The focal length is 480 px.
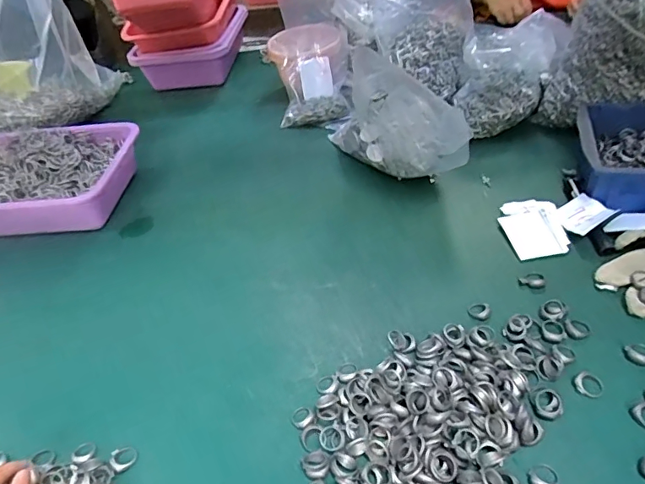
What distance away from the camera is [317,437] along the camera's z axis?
1.436ft

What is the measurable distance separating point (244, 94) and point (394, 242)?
60.1cm

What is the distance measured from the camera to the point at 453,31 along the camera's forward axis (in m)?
0.874

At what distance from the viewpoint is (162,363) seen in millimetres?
532

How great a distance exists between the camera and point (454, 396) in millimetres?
443

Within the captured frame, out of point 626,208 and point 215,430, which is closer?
point 215,430

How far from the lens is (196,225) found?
721mm

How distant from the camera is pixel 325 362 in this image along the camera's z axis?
1.655 ft

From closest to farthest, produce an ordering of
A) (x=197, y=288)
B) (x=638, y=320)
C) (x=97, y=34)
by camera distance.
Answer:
(x=638, y=320), (x=197, y=288), (x=97, y=34)

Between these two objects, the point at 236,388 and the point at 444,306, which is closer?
the point at 236,388

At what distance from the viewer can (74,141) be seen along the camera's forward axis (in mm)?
804

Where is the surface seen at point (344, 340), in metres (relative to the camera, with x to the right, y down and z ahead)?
(0.024, 0.108, 0.523)

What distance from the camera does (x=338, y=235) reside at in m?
0.660

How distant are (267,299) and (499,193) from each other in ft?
1.220

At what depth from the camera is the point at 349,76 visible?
91.0cm

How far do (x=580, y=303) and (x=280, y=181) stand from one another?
1.490ft

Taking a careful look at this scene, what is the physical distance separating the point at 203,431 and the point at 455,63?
726 mm

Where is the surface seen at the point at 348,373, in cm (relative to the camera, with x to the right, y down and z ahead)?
(2.6, 13.4, 48.5)

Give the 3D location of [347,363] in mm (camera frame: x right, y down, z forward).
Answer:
(26, 127, 499)

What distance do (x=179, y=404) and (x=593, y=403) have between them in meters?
0.400

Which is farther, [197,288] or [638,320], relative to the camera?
[197,288]

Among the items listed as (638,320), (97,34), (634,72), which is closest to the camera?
(638,320)

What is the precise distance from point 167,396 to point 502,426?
1.085 feet
